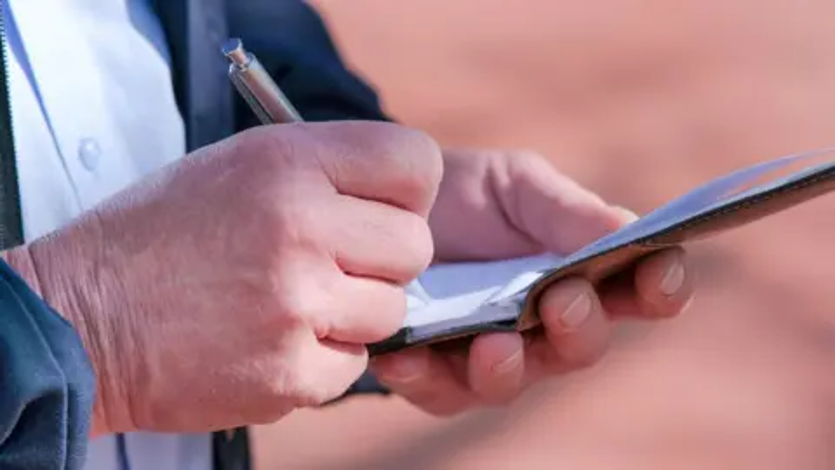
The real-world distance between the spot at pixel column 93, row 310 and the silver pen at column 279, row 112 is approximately 9.7 cm.
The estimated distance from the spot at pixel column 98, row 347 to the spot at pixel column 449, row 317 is 13.5 cm.
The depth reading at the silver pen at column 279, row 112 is 65.0 cm.
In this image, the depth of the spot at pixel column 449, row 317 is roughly 68.1 cm.
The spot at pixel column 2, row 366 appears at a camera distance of 55.8 cm.
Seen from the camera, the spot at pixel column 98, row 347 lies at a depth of 59.6 cm.
